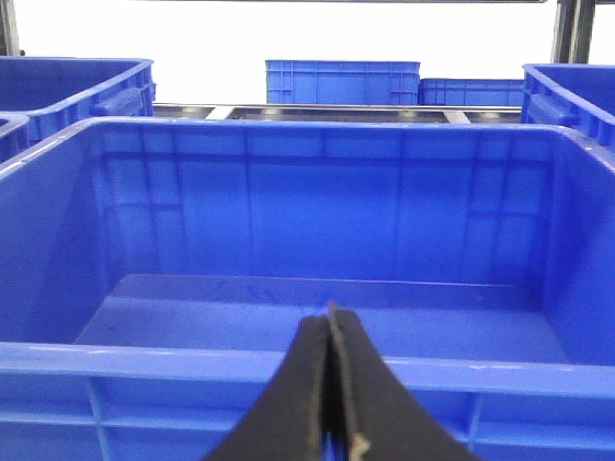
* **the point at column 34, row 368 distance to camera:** 19.3cm
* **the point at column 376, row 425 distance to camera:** 7.4cm
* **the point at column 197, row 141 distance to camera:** 48.0cm
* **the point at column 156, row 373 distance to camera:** 19.1cm
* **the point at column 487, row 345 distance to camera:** 44.8cm
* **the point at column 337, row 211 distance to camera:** 50.0cm
